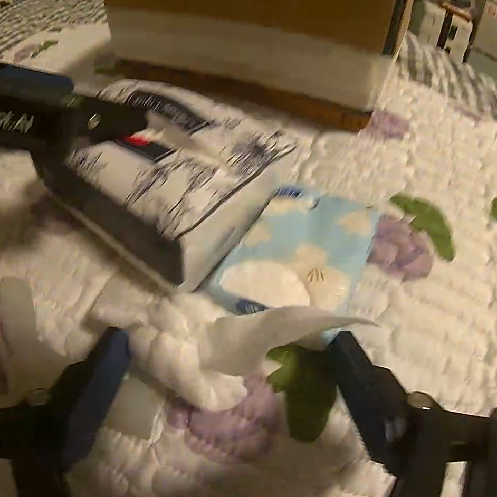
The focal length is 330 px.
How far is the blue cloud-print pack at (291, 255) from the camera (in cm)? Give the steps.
Actual size ≈ 4.9 cm
Opposite edges: (242, 239), (358, 278)
Size in the image = √((358 − 242)² + (278 − 239)²) = 122 px
Distance from the camera = focal length × actual size ÷ size in the image = 330 × 4.9 ÷ 122 = 13.3 cm
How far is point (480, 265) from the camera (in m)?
0.143
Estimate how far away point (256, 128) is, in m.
0.139
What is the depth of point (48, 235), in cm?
15.7
